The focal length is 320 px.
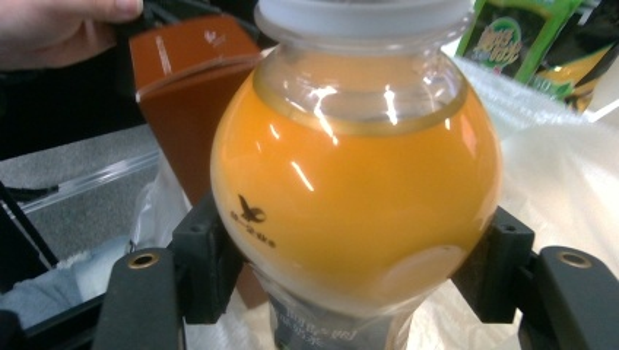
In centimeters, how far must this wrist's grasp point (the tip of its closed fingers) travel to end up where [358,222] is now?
5.4

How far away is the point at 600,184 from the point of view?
0.968 ft

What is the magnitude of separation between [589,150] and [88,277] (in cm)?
52.9

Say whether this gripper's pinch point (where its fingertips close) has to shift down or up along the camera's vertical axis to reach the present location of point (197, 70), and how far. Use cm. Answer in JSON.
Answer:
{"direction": "up", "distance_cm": 4.4}

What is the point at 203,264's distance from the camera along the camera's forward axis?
0.242 feet

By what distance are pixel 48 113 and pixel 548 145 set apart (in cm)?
154.7

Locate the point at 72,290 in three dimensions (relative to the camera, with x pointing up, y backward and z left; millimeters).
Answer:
(-117, -319, 239)

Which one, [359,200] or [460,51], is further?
[460,51]

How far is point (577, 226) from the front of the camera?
26.8 cm

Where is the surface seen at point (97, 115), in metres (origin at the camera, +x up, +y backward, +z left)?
(0.243, -1.290, 0.866)

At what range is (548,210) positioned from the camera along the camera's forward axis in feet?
0.921

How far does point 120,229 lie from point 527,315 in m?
1.311

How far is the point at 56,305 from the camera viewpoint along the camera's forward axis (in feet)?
1.000

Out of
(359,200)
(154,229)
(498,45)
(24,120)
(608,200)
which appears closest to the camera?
(359,200)

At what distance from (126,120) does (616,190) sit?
151.5 cm

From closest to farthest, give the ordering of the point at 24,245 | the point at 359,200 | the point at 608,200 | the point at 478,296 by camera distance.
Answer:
the point at 359,200
the point at 478,296
the point at 608,200
the point at 24,245

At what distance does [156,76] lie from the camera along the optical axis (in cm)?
11.3

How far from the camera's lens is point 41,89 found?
1150 mm

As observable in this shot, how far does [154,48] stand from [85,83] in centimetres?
135.3

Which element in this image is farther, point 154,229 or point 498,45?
point 498,45

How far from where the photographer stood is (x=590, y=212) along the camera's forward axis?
0.277m

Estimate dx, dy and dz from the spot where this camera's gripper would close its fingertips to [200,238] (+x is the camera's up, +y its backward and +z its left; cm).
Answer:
(-0.8, 4.0, 3.3)

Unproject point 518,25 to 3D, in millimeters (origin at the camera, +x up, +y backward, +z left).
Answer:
(147, -309, -206)

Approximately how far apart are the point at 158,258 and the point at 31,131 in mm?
1586

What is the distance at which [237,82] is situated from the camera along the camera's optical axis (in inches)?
4.66

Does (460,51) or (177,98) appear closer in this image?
(177,98)

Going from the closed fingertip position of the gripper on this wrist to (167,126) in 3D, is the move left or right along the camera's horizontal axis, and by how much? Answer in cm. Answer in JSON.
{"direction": "left", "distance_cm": 6.1}
